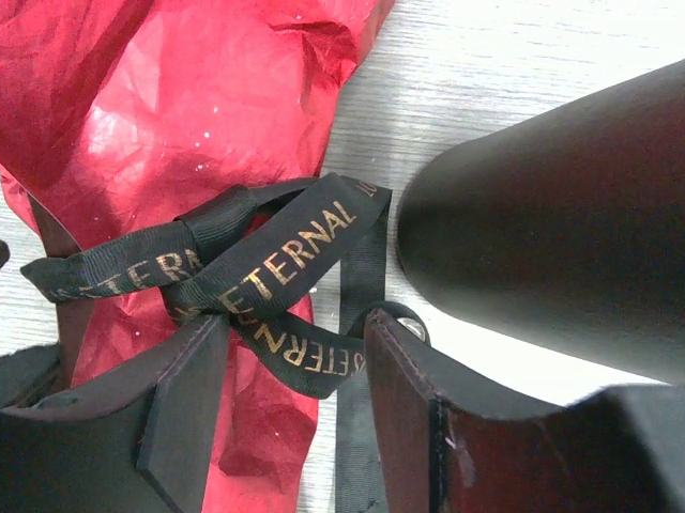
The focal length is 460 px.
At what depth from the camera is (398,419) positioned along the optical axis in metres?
0.10

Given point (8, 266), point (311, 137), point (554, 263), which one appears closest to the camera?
point (554, 263)

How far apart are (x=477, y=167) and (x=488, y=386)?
110mm

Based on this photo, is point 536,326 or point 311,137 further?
point 311,137

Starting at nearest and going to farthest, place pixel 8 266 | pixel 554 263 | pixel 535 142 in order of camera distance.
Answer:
pixel 554 263 → pixel 535 142 → pixel 8 266

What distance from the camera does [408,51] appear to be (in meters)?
0.26

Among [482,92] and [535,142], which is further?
[482,92]

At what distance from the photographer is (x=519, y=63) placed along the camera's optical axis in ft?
0.87

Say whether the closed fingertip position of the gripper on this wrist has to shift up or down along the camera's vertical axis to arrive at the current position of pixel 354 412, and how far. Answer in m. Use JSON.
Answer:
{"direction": "down", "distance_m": 0.069}

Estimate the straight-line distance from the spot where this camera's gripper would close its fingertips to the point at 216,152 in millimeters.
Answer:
60

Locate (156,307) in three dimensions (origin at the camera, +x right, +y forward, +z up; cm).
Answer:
(-6.0, 14.4, -1.6)

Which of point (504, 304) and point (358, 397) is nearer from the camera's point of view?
point (504, 304)

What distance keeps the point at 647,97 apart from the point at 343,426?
21.8 centimetres

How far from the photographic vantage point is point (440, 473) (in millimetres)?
70

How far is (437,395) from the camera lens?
0.08 m

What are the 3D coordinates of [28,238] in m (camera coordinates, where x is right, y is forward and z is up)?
(-0.176, 0.244, 0.010)

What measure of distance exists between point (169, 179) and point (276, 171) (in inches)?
1.41

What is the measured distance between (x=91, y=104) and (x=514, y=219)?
0.13 meters

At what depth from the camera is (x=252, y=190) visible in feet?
0.47

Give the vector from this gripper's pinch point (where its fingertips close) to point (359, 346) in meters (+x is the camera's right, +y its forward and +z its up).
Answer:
(0.022, 0.015, -0.012)

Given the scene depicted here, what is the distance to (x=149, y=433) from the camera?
2.78 inches

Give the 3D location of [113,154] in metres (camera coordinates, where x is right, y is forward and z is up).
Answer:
(-0.070, 0.137, 0.032)

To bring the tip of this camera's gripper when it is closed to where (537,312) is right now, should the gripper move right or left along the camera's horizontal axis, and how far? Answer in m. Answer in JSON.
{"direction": "right", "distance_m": 0.073}

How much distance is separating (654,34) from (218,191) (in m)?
0.27

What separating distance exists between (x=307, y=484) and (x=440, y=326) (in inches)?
4.72

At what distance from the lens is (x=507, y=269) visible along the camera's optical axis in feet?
0.48

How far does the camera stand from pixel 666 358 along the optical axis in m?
0.10
